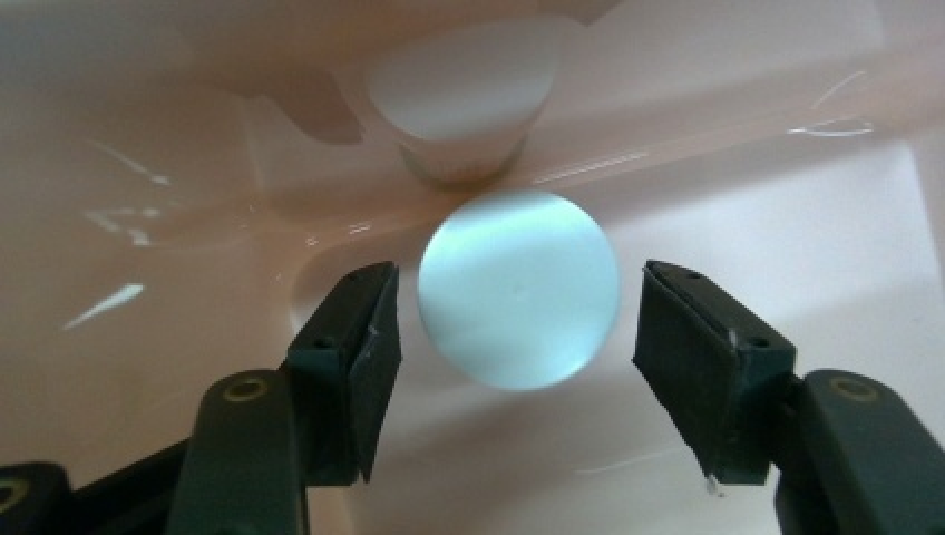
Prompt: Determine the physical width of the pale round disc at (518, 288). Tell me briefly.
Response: The physical width of the pale round disc at (518, 288) comes out to 4.0 cm.

